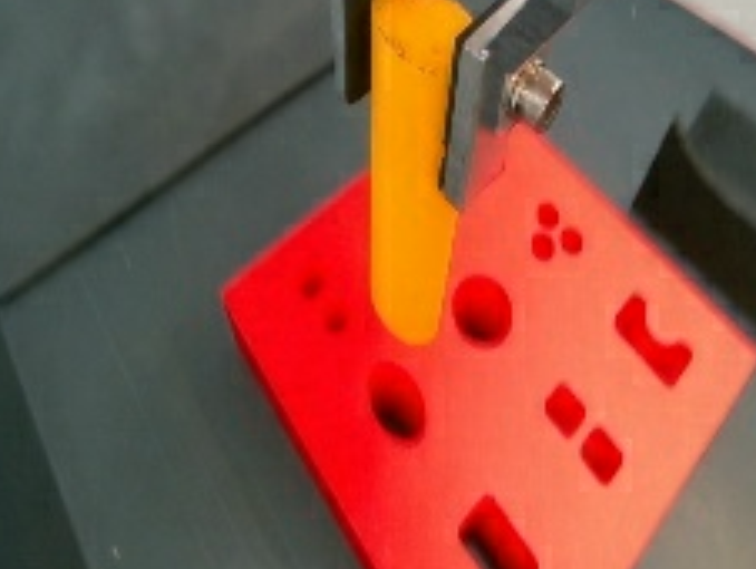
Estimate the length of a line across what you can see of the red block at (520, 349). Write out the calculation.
Physical size: about 23.1 cm
Edges: (346, 525), (639, 231)
Size in pixels = sqrt((639 - 346)^2 + (525 - 231)^2) = 415 px
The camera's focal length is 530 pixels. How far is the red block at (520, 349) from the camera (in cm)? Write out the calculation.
Depth = focal length * physical size / size in pixels = 530 * 23.1 / 415 = 29.5 cm
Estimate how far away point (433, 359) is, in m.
0.300
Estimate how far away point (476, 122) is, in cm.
11.9
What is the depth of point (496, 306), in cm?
33.2
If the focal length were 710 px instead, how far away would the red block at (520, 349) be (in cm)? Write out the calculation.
Depth = focal length * physical size / size in pixels = 710 * 23.1 / 415 = 39.5 cm
